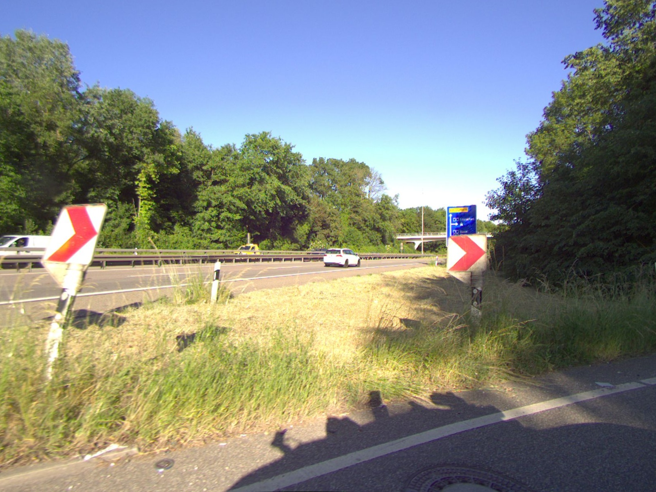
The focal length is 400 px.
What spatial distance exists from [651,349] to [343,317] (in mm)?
5270

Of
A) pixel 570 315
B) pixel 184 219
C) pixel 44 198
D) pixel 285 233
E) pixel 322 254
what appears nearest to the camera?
pixel 570 315

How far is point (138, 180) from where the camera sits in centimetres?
4704

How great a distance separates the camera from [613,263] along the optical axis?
631 inches

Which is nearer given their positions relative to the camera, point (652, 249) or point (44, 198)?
point (652, 249)

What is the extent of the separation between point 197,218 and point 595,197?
47.3m

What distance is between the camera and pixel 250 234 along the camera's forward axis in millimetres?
67384

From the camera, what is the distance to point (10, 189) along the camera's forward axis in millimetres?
37734

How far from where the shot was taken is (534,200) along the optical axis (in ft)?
82.0

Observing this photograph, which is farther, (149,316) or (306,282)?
(306,282)

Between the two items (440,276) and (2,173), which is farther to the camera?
(2,173)

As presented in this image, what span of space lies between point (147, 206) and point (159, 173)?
17.6 ft

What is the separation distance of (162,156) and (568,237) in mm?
42659

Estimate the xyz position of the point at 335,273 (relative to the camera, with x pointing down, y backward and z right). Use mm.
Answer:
(1382, -21317, 339)

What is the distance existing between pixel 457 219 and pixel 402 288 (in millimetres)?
24967

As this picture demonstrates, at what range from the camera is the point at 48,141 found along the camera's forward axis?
37.2 meters

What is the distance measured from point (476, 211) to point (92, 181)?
41999mm

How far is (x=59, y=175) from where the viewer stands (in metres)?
45.8

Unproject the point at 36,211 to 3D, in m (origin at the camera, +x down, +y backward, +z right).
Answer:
(-3.24, -38.07, -28.59)

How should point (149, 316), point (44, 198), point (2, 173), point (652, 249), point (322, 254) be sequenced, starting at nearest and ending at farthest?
point (149, 316) → point (652, 249) → point (322, 254) → point (2, 173) → point (44, 198)

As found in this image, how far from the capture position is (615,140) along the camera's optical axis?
15433 millimetres

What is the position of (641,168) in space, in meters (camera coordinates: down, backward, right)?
(-3.00, -17.02, 12.63)

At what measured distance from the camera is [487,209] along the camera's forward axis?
105 feet
